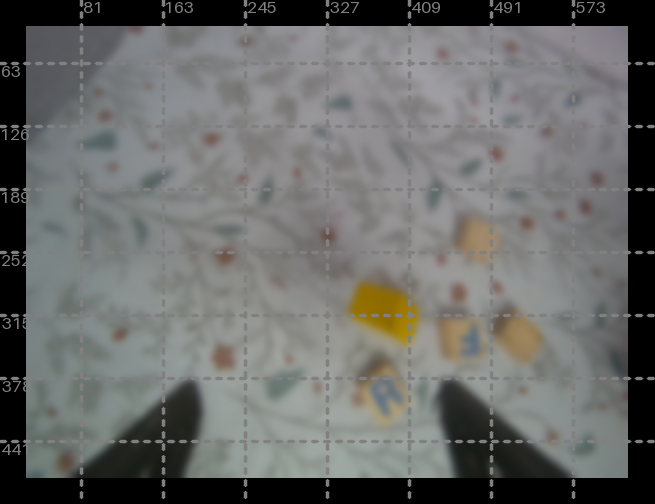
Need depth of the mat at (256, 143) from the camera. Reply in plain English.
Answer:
The mat at (256, 143) has a depth from the camera of 9.5 in.
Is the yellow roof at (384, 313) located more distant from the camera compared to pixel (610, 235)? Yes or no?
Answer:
no
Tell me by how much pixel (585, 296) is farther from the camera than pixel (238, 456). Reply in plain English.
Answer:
Along the optical axis, pixel (585, 296) is offset behind pixel (238, 456) by 2.5 in.
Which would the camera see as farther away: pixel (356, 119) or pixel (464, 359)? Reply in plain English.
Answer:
Depth comparison of pixel (356, 119) and pixel (464, 359): the farther is pixel (356, 119).
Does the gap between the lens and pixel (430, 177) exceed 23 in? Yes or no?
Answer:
no
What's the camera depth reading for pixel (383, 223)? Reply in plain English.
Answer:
The estimated depth of pixel (383, 223) from the camera is 9.5 in.
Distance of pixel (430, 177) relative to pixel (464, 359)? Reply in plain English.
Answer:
Pixel (464, 359) and pixel (430, 177) are 6.4 in apart.
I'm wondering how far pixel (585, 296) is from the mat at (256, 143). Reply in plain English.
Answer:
The direct distance between the mat at (256, 143) and pixel (585, 296) works out to 13.6 in.
